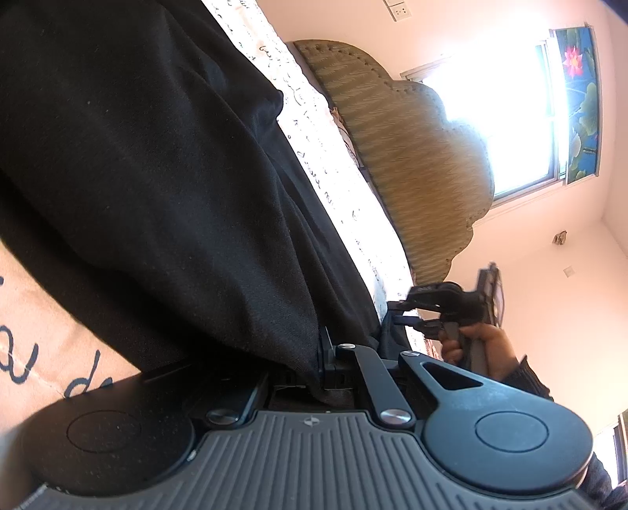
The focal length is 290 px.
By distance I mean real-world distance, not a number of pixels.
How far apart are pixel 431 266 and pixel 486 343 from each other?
201.7 cm

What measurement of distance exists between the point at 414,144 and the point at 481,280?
134.4 cm

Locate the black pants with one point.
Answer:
(149,188)

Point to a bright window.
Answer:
(502, 117)

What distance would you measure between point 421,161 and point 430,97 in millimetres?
391

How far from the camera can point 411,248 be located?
204.8 centimetres

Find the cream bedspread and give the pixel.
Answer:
(341,168)

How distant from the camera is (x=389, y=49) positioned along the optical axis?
1104mm

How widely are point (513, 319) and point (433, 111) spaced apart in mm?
1761

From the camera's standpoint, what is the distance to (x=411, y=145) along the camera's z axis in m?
1.45

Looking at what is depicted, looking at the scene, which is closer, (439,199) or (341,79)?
(341,79)

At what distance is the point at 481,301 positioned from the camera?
331 mm

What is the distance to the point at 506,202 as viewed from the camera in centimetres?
176.2

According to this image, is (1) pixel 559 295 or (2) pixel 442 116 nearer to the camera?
(2) pixel 442 116

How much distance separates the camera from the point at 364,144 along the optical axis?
1.45 meters

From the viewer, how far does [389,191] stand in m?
1.68

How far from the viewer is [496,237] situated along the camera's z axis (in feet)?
6.56

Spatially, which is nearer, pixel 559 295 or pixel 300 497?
pixel 300 497

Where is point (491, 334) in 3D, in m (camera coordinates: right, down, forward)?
(0.233, 0.089, 0.318)

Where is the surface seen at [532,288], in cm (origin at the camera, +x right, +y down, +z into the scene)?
(192.8, 20.3, 200.5)

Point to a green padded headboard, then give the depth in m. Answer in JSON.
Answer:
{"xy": [412, 156], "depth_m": 1.504}
